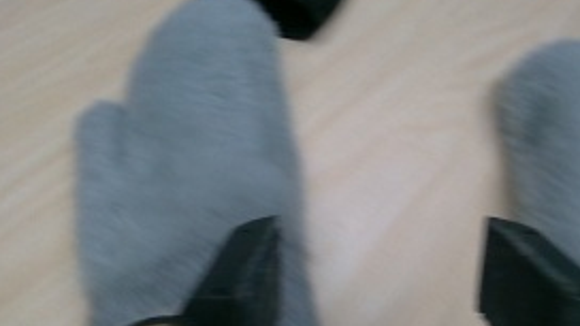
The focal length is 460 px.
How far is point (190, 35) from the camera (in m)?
0.223
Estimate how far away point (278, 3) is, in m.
0.277
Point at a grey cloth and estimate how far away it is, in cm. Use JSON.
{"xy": [188, 167], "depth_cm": 18.9}
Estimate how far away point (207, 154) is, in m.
0.191
